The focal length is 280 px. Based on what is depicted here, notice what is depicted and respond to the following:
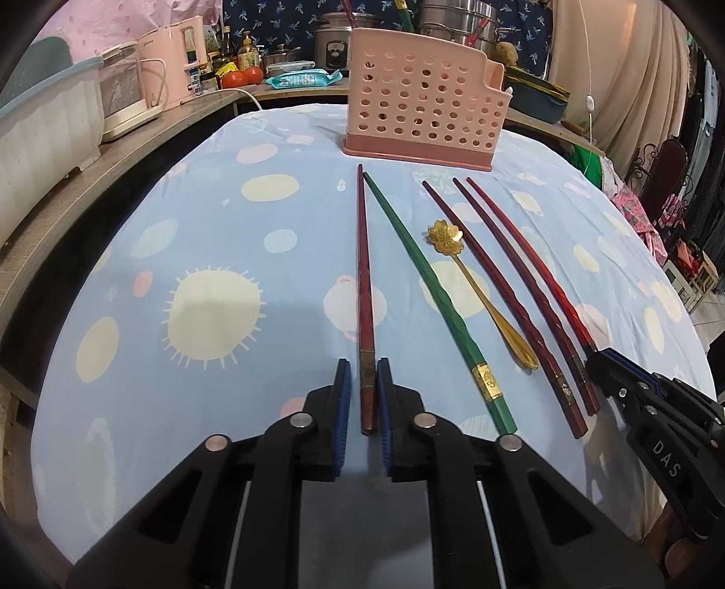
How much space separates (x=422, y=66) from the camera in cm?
20.2

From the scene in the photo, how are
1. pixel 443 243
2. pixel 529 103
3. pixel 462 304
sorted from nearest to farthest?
pixel 462 304 < pixel 443 243 < pixel 529 103

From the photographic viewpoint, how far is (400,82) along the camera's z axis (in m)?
0.22

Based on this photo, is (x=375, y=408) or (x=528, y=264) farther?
(x=528, y=264)

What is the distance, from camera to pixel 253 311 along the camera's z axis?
14.4 centimetres

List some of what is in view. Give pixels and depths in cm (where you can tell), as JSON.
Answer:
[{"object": "pink perforated utensil holder", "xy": [421, 104], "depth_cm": 23.5}, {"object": "blue patterned tablecloth", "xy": [217, 226], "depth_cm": 19.0}, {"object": "pink kettle", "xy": [169, 68]}, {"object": "gold flower spoon", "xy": [480, 295], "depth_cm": 16.2}, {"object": "counter", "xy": [68, 190]}]

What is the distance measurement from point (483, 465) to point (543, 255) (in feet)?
0.64

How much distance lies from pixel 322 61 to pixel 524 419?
1.03 metres

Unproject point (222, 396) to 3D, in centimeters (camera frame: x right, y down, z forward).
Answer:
(-6.6, 4.8, 11.3)

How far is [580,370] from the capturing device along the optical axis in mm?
127

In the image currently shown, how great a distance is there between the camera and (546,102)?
0.55 m

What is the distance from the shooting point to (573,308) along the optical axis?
0.513 ft

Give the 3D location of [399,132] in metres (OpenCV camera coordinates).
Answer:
(0.039, -0.172, 0.261)

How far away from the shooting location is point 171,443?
0.306 ft

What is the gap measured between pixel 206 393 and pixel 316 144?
290mm

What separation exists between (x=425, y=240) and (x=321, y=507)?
0.566 feet

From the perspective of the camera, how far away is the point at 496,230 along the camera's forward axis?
20.3 cm

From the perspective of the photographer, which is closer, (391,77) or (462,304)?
(462,304)
